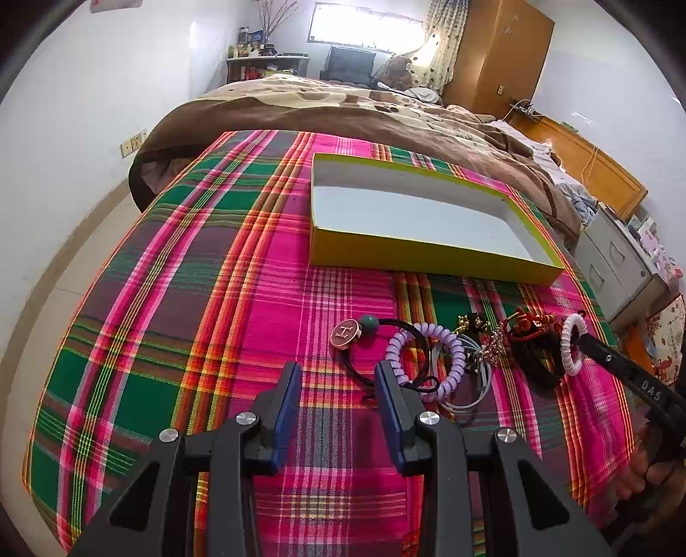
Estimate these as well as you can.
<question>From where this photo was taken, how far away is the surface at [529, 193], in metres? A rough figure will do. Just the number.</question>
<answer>0.72</answer>
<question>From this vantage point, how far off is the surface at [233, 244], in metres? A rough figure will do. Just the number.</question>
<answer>0.19</answer>
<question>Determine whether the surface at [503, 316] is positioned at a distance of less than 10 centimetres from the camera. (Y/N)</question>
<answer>N</answer>
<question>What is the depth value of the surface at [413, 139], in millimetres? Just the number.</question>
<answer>681</answer>
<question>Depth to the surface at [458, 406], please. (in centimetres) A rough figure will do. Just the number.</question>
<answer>14</answer>
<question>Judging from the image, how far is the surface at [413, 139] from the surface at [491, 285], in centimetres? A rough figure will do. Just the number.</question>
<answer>67</answer>
